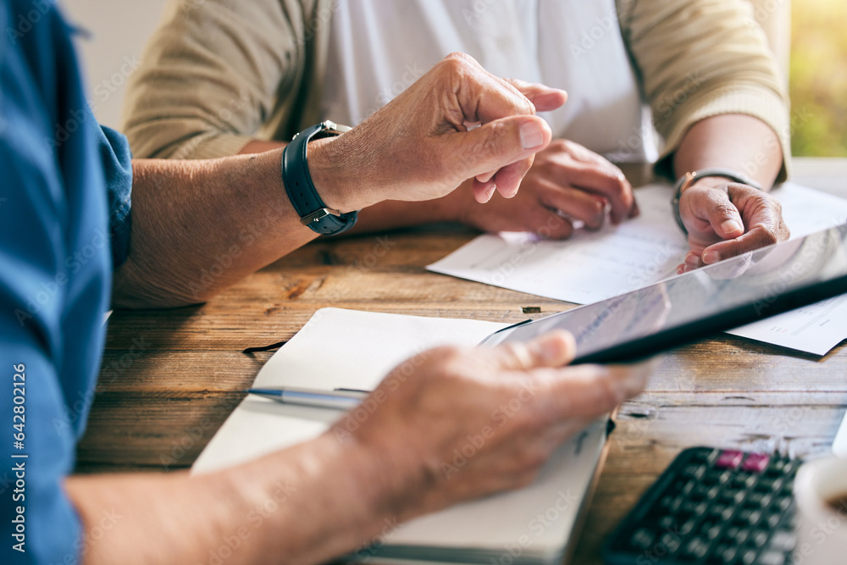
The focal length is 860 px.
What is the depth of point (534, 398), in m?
0.502
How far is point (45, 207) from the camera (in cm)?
49.6
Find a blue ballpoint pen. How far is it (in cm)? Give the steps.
Pixel: (314, 396)
Opposite edges: (245, 391), (366, 396)
Size in the image = sqrt((366 - 245)^2 + (396 - 391)^2) = 121 px
True size ≈ 8.5 cm
Depth = focal length * true size / size in the image = 860 * 8.5 / 121 = 60.4 cm
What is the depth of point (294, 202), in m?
0.790
